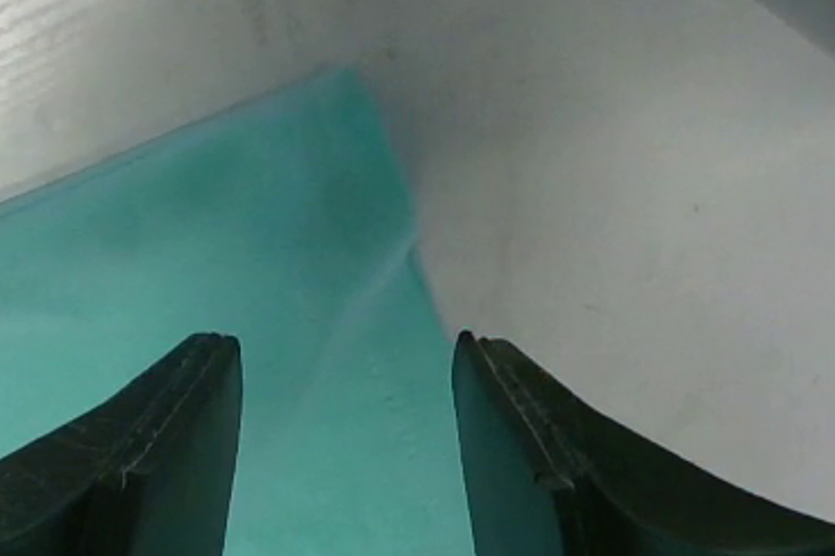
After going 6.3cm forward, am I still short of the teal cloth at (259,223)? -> No.
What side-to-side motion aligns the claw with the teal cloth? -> Left 1.6cm.
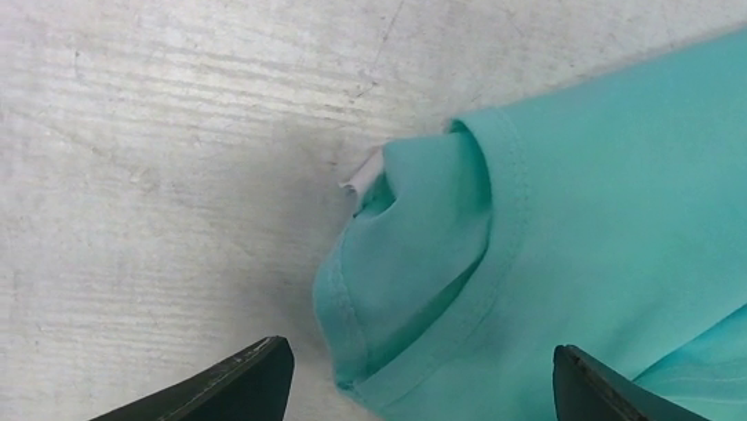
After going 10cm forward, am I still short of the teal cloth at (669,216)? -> No.
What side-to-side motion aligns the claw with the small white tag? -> Left 2.0cm.
